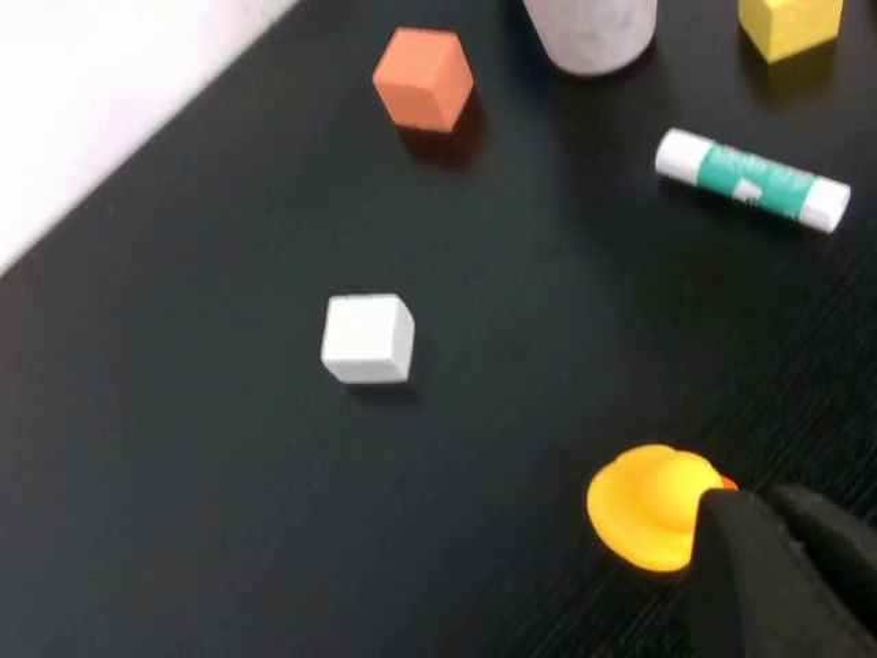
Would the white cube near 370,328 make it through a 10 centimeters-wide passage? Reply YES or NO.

YES

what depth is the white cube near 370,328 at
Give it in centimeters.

Estimated at 39.1 centimeters.

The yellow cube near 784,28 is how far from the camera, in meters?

0.407 meters, roughly.

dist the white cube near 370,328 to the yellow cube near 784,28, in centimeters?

I get 24.7 centimeters.

